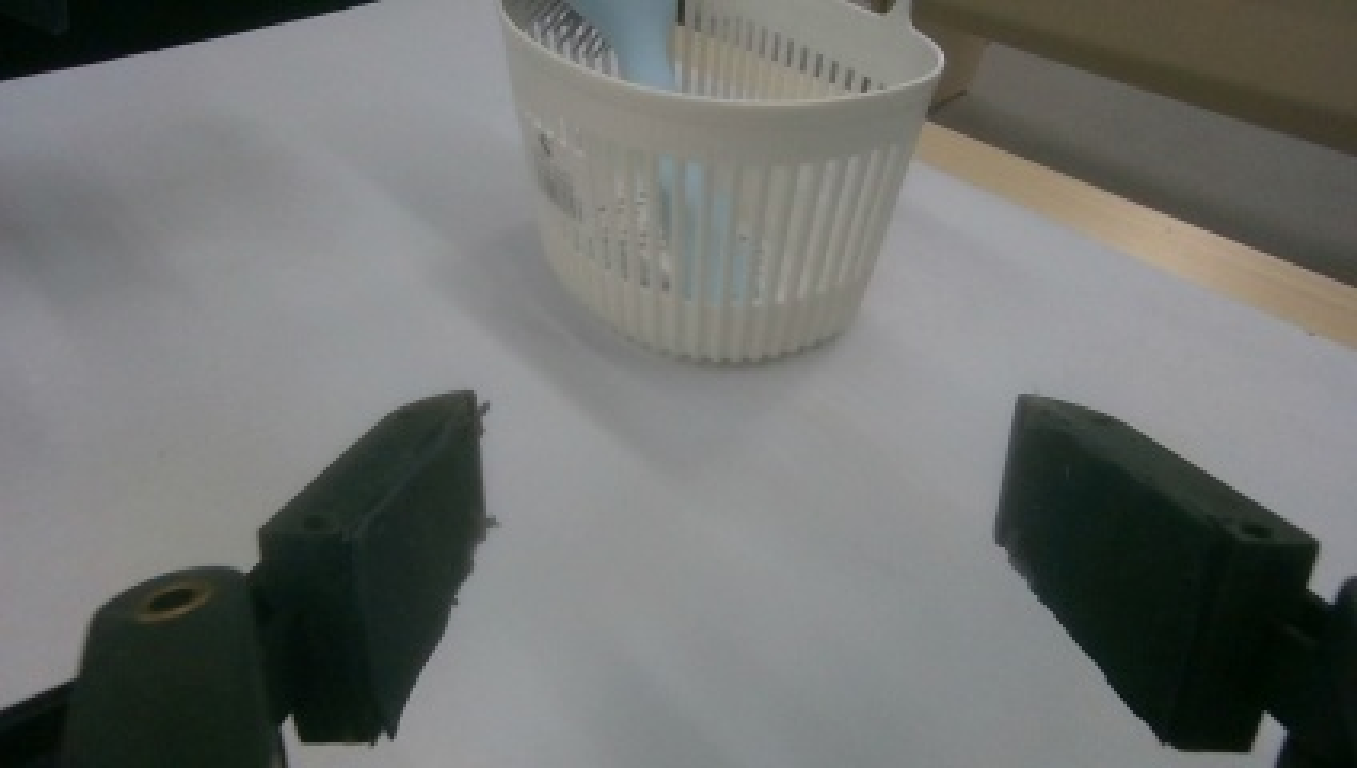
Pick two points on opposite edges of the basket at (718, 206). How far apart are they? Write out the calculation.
Actual span ≈ 12.4 cm
Edge pixels: (536, 180), (904, 180)
Span in the image = 904 - 536 = 368 px
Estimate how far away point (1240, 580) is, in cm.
6.4
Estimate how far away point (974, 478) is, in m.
0.229
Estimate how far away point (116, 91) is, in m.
0.398
